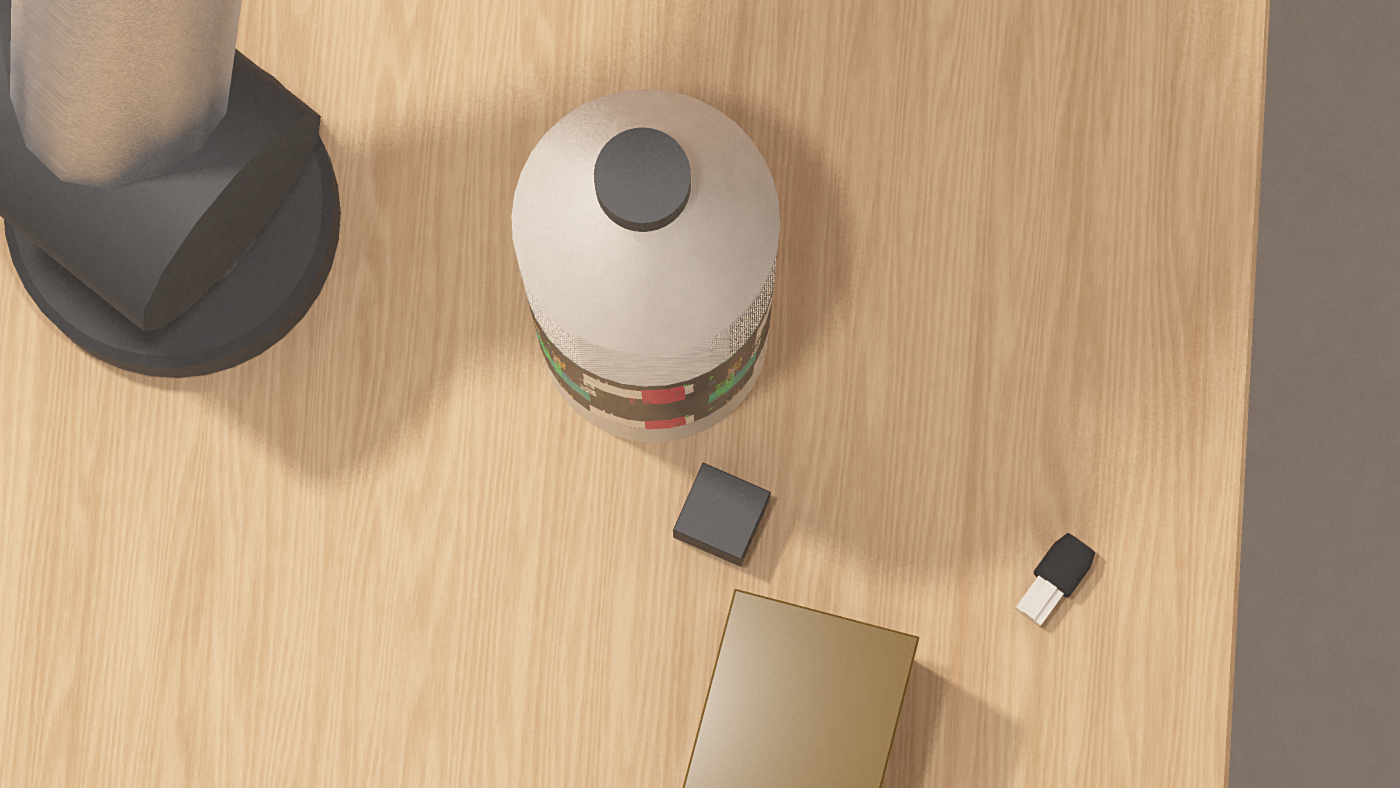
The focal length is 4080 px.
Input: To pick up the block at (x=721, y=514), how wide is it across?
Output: Approx. 0.1 ft.
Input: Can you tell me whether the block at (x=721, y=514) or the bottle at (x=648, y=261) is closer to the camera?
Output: The bottle.
